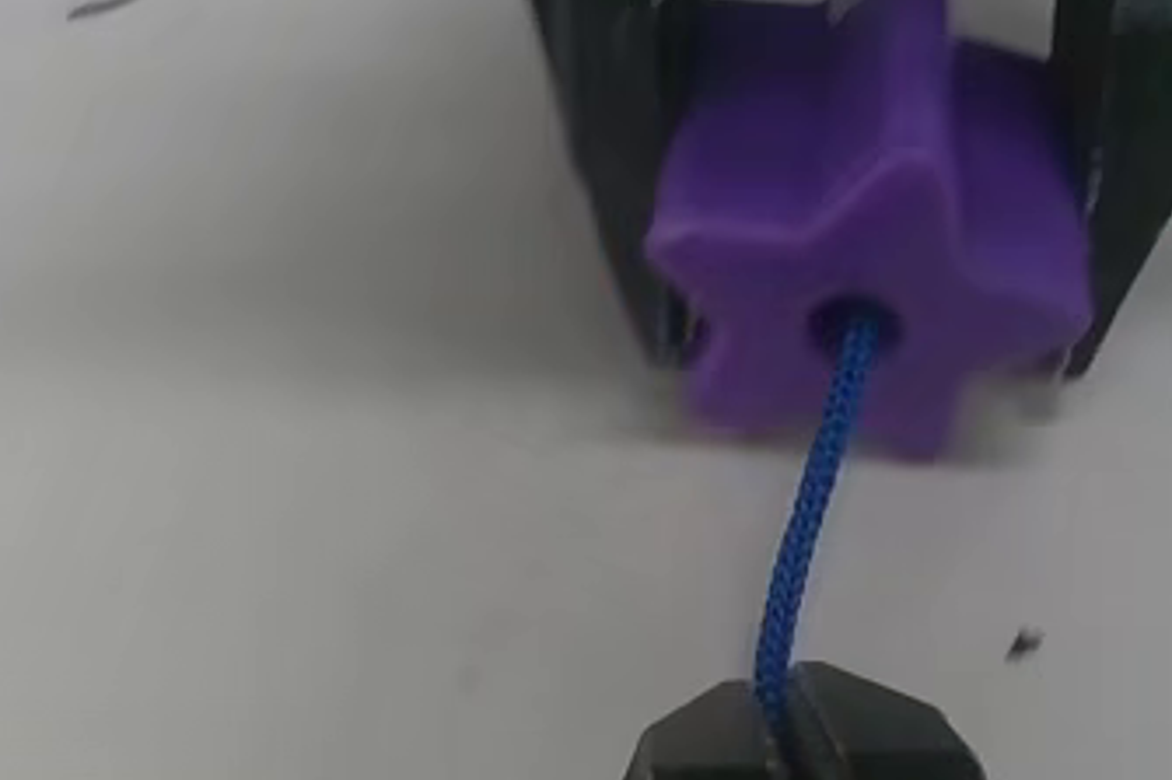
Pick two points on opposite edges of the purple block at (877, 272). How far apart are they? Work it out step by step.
Actual size ~ 3.8 cm
Endpoints: (802, 9), (930, 456)
Size in the image = sqrt((930 - 802)**2 + (456 - 9)**2) = 465 px
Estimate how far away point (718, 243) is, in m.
0.10
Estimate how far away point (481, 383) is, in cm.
12.1
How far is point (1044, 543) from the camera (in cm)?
11.1
